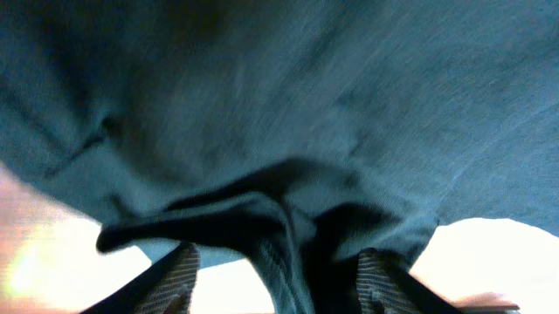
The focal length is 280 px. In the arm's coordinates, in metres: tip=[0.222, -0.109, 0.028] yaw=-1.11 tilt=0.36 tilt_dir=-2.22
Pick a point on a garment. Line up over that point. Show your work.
Garment: at (315, 126)
Spot straight below the gripper: (266, 193)
Error right in the picture ≈ 0.019 m
Error up in the picture ≈ 0.027 m
Picture right, in the arm's axes = (cos(yaw), sin(yaw)) = (cos(-1.11), sin(-1.11)) = (0.445, -0.896)
Picture up, in the arm's axes = (-sin(yaw), cos(yaw)) = (0.896, 0.445)
Move = error right × picture right + error up × picture up = 0.019 × (0.445, -0.896) + 0.027 × (0.896, 0.445) = (0.033, -0.005) m
New position = tip + move = (0.222, -0.109) + (0.033, -0.005) = (0.255, -0.114) m
Length of the move = √(0.033² + (-0.005)²) = 0.033 m
Lined up to begin with (within 0.02 m)? 0.033 ≥ 0.02, so no
